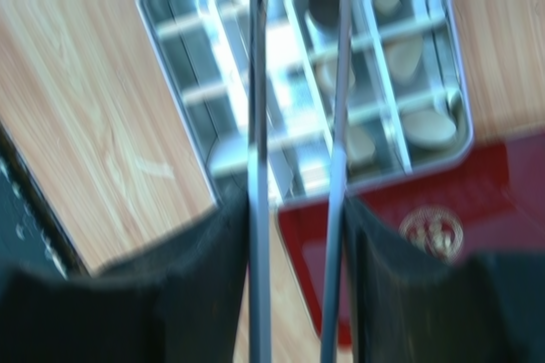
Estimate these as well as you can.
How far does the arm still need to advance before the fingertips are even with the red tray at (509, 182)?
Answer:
Depth-wise, along the approach, the red tray at (509, 182) lies in front of the fingers by 9.3 cm.
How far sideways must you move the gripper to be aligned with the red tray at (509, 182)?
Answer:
Centering the tool tip on the red tray at (509, 182) calls for a sideways translation of 16.8 cm right.
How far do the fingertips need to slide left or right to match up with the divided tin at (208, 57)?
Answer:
Taken left-right from the claw, the divided tin at (208, 57) is located 7.4 cm left.
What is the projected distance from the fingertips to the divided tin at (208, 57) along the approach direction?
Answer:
To be level with the divided tin at (208, 57), the gripper must still advance 15.7 cm.
